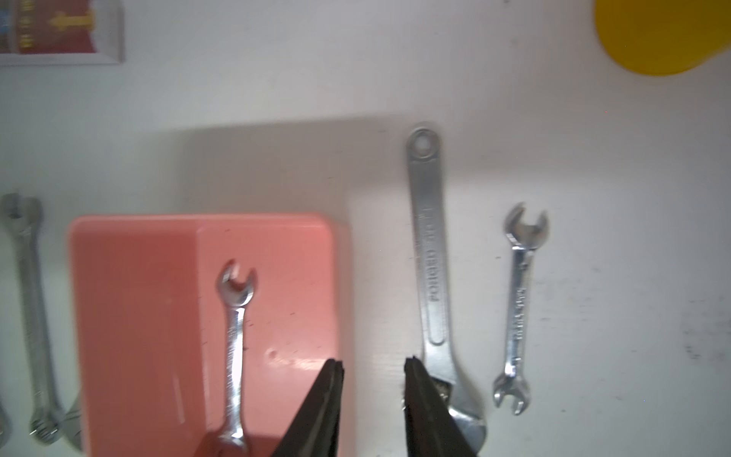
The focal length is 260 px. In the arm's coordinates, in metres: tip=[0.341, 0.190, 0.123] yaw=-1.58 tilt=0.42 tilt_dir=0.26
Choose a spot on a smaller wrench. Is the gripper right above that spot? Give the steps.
Smaller wrench: at (234, 292)
Going straight down, the gripper lands at: (384, 283)
Offset right in the image: about -0.132 m
Offset up in the image: about -0.012 m
Image right, in the arm's axes = (cos(yaw), sin(yaw)) = (cos(-1.58), sin(-1.58)) = (-0.009, -1.000)
Image up, in the arm's axes = (-sin(yaw), cos(yaw)) = (1.000, -0.009)
Move = offset right * image right + offset up * image up = -0.132 * (-0.009, -1.000) + (-0.012) * (1.000, -0.009) = (-0.011, 0.132) m
New position = tip + move = (0.341, 0.190) + (-0.011, 0.132) = (0.330, 0.322) m
Distance to move = sqrt((-0.011)^2 + 0.132^2) = 0.132 m
Lined up (within 0.02 m)? 0.132 >= 0.02, so no
